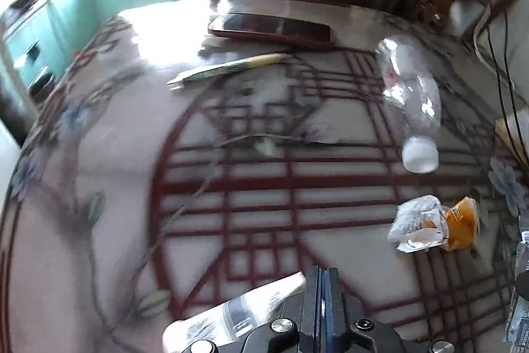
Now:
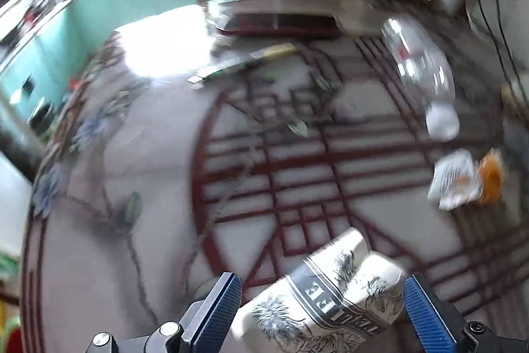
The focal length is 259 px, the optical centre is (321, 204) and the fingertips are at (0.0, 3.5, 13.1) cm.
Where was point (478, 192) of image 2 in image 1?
[443, 238]
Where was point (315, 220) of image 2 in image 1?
[263, 248]
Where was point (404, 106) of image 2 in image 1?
[384, 133]
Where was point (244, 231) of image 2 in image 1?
[192, 248]
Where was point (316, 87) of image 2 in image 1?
[293, 103]
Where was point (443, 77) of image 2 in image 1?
[430, 105]
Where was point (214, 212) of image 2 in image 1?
[167, 224]
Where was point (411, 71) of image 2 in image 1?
[397, 96]
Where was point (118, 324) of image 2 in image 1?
[71, 323]
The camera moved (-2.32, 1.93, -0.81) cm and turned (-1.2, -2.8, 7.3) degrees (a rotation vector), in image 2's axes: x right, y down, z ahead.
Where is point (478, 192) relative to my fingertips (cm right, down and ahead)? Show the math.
Match in image 1: (443, 238)
Lens distortion: too large to triangulate
Depth by eye: about 16.9 cm
Right of the camera: about 11.9 cm
Down from the camera: about -0.9 cm
From the fingertips = (right, down, depth) - fingertips = (11.9, -0.9, 16.9) - (0.0, 3.5, 13.1) = (11.9, -4.4, 3.8) cm
Between the fingers? no
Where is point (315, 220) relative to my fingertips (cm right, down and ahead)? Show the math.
Match in image 1: (263, 248)
Lens distortion: small
Corrected for the turn = (263, 248) rotated by (1.2, 2.8, -7.3) degrees = (282, 248)
Disparity in x = 282 - 315 = -33 px
Pixels from centre = 282 - 321 = -39 px
Depth = (focal length * move right - pixels from centre * move ahead) / disparity = (259 * (-2.32) - (-39) * (-0.81)) / (-33) = (-600.88 - 31.59) / (-33) = -632.47 / (-33) = 19.2 cm
Right of the camera = (x - centre x) * depth / focal length = (315 - 321) * 19.2 / 259 = -0.4 cm
Down from the camera = (y - centre y) * depth / focal length = (220 - 204) * 19.2 / 259 = 1.2 cm
From the fingertips = (right, down, depth) - fingertips = (-0.4, 1.2, 19.2) - (0.0, 3.5, 13.1) = (-0.4, -2.3, 6.1) cm
Between the fingers? no
